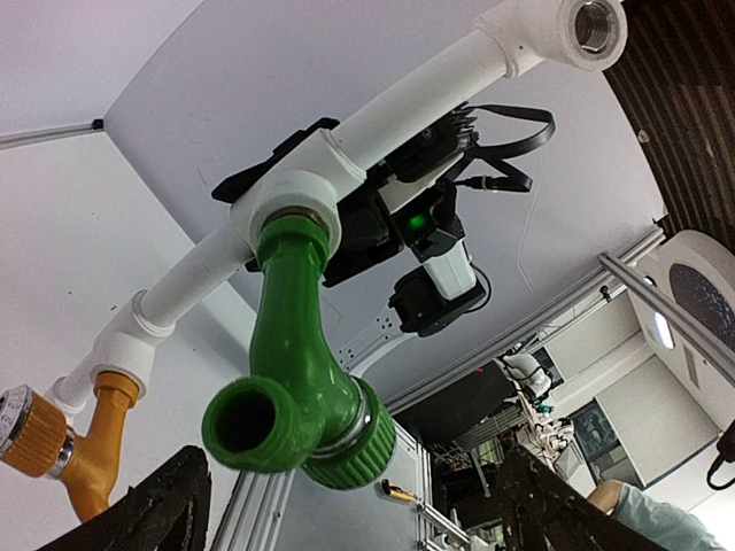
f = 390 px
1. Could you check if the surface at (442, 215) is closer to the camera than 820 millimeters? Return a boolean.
True
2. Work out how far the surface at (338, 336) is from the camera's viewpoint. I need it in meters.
0.947 meters
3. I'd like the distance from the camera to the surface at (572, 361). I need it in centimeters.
391.4 centimeters
